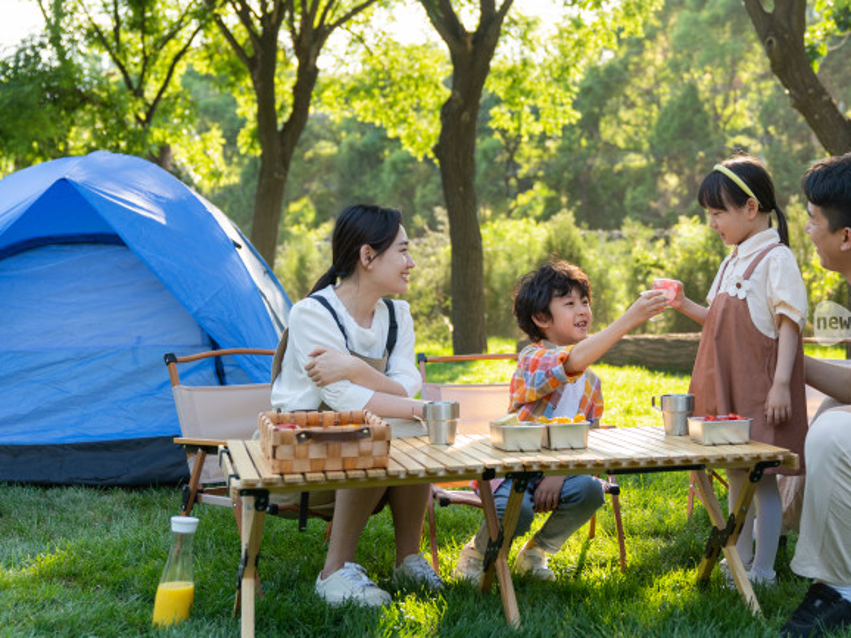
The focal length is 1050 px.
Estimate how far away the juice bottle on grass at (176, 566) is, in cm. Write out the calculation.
Edges: (187, 516), (169, 626)
Real size ≈ 34.3 cm
Size in pixels = √((187 − 169)² + (626 − 516)²) = 111 px
Distance = focal length × real size / size in pixels = 1050 × 34.3 / 111 = 324.5 cm
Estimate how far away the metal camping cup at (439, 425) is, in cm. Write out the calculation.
Edges: (441, 400), (441, 445)
Real size ≈ 13.6 cm
Size in pixels = 445 − 400 = 45 px
Distance = focal length × real size / size in pixels = 1050 × 13.6 / 45 = 317.3 cm
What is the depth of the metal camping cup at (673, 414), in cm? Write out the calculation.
Edges: (673, 393), (673, 436)
Real size ≈ 13.6 cm
Size in pixels = 436 − 393 = 43 px
Distance = focal length × real size / size in pixels = 1050 × 13.6 / 43 = 332.1 cm
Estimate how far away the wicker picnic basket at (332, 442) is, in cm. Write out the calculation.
Edges: (260, 443), (390, 440)
Real size ≈ 34.0 cm
Size in pixels = √((390 − 260)² + (443 − 440)²) = 130 px
Distance = focal length × real size / size in pixels = 1050 × 34.0 / 130 = 274.6 cm
